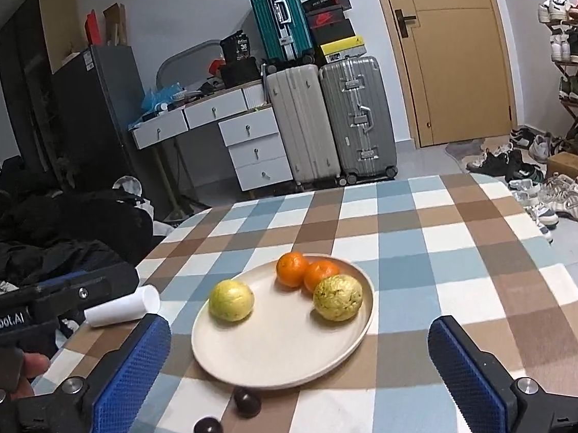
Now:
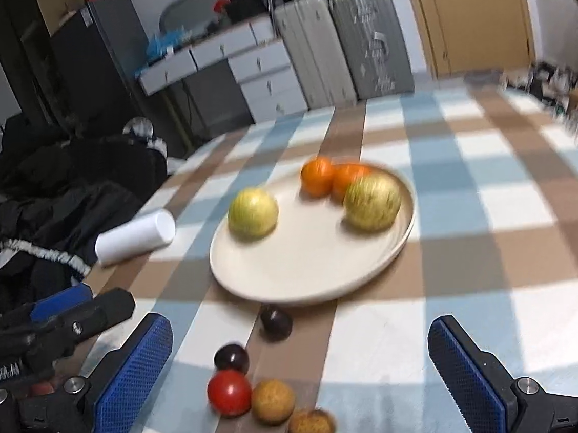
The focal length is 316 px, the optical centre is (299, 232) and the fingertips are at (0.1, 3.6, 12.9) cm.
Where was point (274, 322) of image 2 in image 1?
[246, 402]
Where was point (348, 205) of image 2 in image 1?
[316, 299]
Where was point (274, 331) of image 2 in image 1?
[245, 410]
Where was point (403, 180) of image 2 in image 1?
[366, 278]
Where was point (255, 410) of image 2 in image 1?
out of view
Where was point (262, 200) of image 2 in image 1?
[240, 290]
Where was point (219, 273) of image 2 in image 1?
[199, 354]
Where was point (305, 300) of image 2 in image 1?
[272, 386]
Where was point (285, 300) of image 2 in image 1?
[255, 385]
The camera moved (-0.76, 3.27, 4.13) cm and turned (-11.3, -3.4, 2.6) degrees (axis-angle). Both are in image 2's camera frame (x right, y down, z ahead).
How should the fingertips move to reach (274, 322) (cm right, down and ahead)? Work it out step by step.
Same point in image 1: (246, 402)
Lens distortion: too large to triangulate
Depth ≈ 23.1 cm
Right of the camera ≈ -1.9 cm
Down from the camera ≈ 6.8 cm
From the fingertips = (right, down, depth) - fingertips = (-1.9, 6.8, 23.1) - (0.1, 3.6, 12.9) = (-2.0, 3.2, 10.2) cm
Would the fingertips close on that exact spot? no
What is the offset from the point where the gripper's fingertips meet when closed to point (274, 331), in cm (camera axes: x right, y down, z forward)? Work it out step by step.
Same point in image 1: (245, 410)
Lens distortion: too large to triangulate
Depth ≈ 23.1 cm
Right of the camera ≈ -1.9 cm
Down from the camera ≈ 7.6 cm
From the fingertips = (right, down, depth) - fingertips = (-1.9, 7.6, 23.1) - (0.1, 3.6, 12.9) = (-2.0, 4.0, 10.2) cm
Would the fingertips close on that exact spot? no
